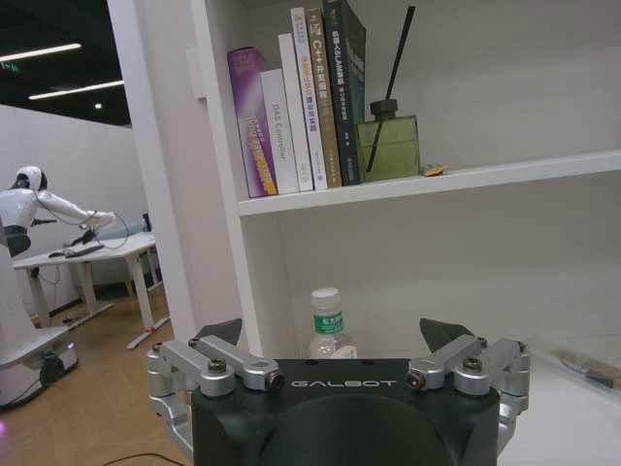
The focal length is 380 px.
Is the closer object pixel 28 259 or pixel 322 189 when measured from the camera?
pixel 322 189

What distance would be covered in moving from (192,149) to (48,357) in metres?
2.429

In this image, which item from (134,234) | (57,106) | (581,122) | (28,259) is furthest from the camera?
(57,106)

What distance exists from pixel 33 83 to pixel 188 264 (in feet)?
20.582

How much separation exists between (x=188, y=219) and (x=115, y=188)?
4906mm

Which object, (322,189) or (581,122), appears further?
(581,122)

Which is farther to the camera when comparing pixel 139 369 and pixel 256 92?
pixel 139 369

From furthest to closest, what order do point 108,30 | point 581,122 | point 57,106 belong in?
1. point 57,106
2. point 108,30
3. point 581,122

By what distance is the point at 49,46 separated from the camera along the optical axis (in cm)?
525.4

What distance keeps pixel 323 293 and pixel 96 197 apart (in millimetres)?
4947

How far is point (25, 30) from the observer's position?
195.25 inches

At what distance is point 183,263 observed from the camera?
30.82 inches

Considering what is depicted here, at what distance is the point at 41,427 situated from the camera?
79.79 inches

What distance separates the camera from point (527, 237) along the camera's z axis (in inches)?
27.35

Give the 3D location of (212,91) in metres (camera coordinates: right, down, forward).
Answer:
(-0.124, -0.183, 0.474)

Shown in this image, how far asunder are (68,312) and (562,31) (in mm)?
4563

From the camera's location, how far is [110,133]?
5074 millimetres

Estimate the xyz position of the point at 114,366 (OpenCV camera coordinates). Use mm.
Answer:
(-1366, 887, 2630)

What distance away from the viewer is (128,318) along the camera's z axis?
353.9cm

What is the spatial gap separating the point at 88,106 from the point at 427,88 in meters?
6.615

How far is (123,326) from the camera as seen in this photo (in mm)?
3354

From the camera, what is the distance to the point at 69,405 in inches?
87.07

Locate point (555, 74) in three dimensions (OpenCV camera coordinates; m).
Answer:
(0.415, -0.279, 0.643)
